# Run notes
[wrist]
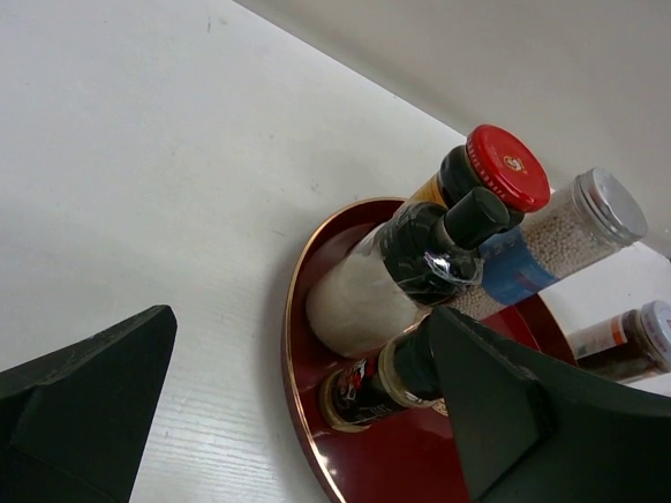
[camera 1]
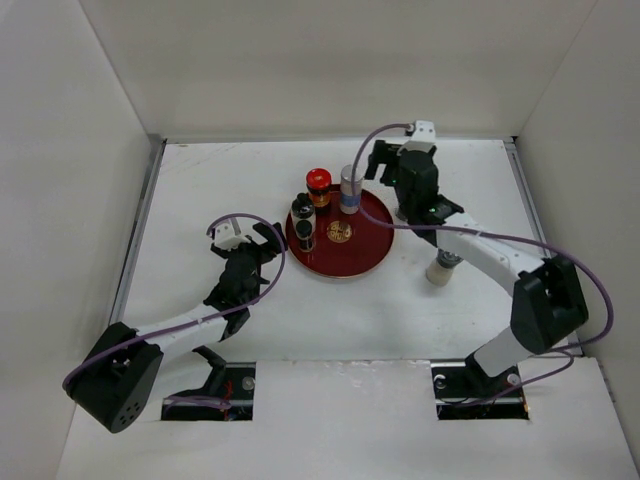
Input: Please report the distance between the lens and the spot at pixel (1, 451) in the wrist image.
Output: 65 mm.
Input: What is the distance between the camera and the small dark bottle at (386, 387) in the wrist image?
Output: 232 mm.
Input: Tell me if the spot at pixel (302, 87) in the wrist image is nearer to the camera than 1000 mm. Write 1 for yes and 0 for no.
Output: 1
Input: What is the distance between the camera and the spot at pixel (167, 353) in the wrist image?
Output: 141 mm.
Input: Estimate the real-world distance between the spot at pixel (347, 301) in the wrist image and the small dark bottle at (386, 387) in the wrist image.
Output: 62 mm.
